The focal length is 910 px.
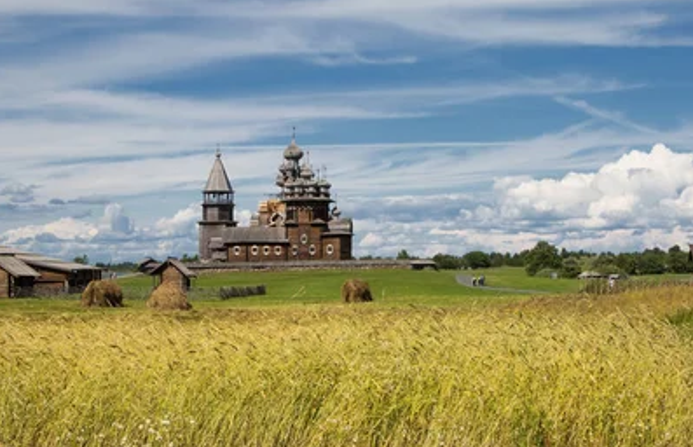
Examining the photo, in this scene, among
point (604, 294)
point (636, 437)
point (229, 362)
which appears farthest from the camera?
point (604, 294)

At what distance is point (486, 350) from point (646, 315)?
683cm

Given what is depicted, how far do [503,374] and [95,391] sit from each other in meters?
5.20

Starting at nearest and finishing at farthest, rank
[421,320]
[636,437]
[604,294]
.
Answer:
[636,437], [421,320], [604,294]

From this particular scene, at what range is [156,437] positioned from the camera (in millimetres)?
10507

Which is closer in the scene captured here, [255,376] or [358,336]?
[255,376]

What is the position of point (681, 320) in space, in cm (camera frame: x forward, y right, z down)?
(2920, 1081, 313)

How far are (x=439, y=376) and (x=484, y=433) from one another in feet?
5.25

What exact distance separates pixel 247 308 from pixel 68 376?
91.2 ft

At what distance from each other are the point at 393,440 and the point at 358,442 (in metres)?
0.40

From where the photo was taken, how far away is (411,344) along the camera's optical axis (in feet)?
44.0

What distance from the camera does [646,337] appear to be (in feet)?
46.1

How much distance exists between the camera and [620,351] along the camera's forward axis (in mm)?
13055

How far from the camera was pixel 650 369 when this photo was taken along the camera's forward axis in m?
12.3

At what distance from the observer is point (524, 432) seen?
416 inches

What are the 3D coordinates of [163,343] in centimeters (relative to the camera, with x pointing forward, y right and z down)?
(1428, -283, 185)

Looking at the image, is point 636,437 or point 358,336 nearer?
point 636,437

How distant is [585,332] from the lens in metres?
14.6

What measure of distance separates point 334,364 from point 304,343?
1328mm

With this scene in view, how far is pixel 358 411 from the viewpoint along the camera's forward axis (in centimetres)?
1089

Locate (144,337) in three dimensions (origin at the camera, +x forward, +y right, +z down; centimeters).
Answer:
(1480, -324, 184)

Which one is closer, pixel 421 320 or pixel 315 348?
pixel 315 348

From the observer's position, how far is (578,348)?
13.0m
